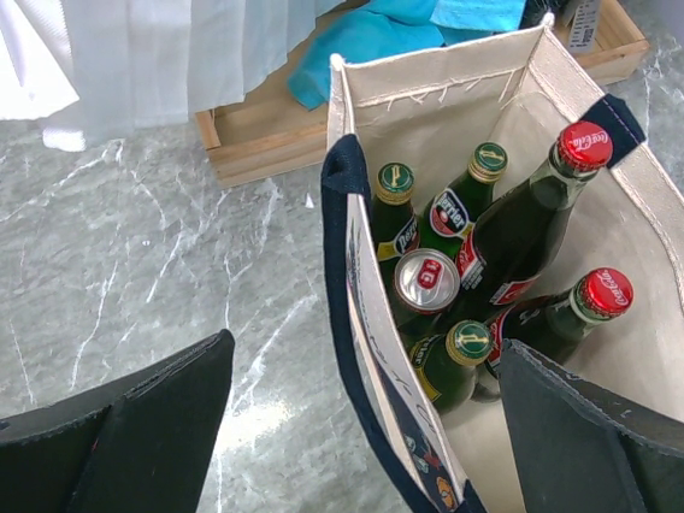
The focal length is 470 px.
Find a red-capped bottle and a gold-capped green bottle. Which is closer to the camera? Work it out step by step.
Red-capped bottle: pixel (512, 243), depth ≈ 30.5 cm
Gold-capped green bottle: pixel (448, 217), depth ≈ 40.2 cm
Comparison: 30.5 < 40.2
Closer: red-capped bottle
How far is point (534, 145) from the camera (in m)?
0.347
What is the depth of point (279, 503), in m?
0.420
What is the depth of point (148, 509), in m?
0.097
